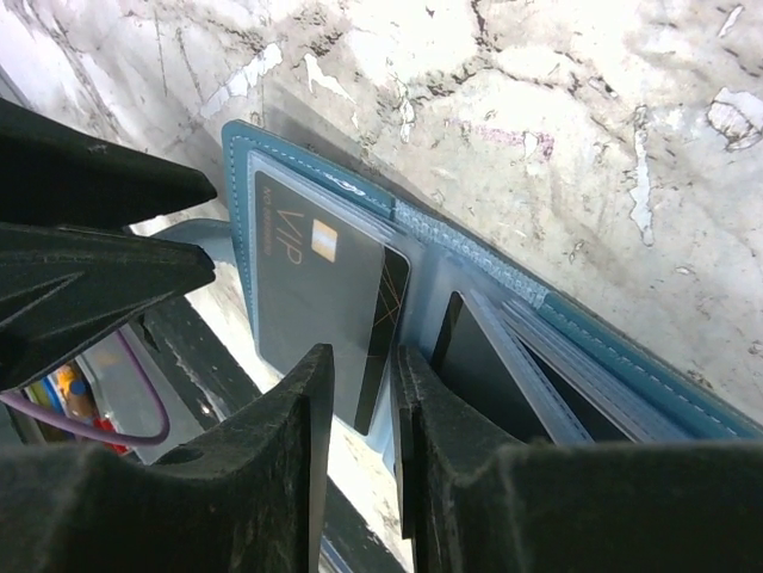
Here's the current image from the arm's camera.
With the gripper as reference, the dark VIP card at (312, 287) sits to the left.
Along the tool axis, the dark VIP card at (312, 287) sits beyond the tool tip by 1.9 cm.
